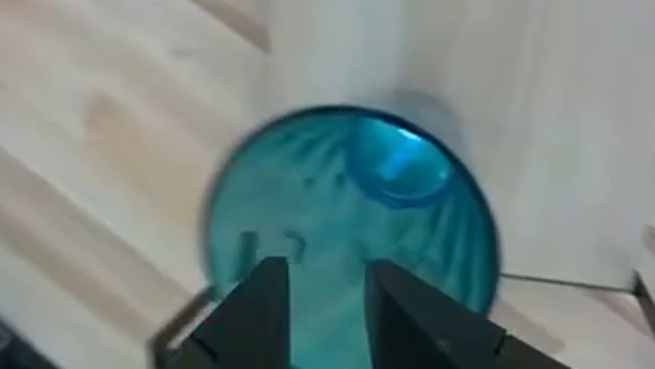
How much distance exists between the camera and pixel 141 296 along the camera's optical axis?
1.474ft

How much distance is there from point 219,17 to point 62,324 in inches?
10.99

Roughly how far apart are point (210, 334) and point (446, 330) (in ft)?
0.098

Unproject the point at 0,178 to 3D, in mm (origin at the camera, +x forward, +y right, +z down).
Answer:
(457, -255, -4)

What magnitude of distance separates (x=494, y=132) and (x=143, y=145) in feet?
0.774

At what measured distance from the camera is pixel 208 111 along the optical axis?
398 millimetres

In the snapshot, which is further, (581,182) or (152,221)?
(152,221)

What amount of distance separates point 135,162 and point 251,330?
0.371 meters

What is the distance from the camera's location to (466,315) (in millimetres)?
84

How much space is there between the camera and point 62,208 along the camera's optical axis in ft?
1.472

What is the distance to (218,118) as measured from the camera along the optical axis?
398 mm

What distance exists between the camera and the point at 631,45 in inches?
11.46

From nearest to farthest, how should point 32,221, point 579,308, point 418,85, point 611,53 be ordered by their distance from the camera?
point 611,53 < point 418,85 < point 579,308 < point 32,221

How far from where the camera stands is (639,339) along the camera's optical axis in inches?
14.33

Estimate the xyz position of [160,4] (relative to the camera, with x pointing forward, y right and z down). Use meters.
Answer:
(0.389, -0.109, -0.117)

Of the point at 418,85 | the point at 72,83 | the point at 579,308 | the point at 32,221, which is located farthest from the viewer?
the point at 32,221

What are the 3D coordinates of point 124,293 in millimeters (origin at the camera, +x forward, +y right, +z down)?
(452, -154, 82)

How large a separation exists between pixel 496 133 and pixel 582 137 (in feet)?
0.132

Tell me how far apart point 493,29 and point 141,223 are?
0.272 meters

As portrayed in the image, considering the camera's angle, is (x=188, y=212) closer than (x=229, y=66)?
No

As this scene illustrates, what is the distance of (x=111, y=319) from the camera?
46.2 centimetres

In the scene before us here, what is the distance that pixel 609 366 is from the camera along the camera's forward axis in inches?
14.66
